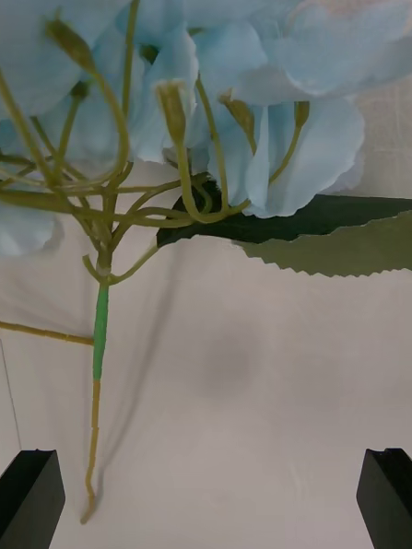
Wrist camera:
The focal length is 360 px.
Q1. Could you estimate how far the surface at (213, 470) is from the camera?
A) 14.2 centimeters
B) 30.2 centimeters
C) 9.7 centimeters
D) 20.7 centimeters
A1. D) 20.7 centimeters

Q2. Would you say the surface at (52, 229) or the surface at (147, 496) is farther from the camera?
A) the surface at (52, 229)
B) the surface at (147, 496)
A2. B) the surface at (147, 496)

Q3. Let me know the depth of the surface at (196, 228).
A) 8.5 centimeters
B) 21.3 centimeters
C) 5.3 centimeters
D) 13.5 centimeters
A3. D) 13.5 centimeters

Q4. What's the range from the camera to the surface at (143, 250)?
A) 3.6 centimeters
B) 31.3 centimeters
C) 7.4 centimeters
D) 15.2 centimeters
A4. D) 15.2 centimeters

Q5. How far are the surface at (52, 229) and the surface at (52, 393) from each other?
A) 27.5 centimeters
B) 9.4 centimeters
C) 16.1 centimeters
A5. B) 9.4 centimeters

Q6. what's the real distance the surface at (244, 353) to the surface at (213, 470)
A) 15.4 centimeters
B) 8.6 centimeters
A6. B) 8.6 centimeters

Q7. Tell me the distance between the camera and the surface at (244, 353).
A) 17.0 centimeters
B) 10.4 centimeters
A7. A) 17.0 centimeters

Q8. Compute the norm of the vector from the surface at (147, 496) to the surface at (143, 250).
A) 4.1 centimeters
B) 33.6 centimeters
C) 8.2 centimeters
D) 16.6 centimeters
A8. D) 16.6 centimeters

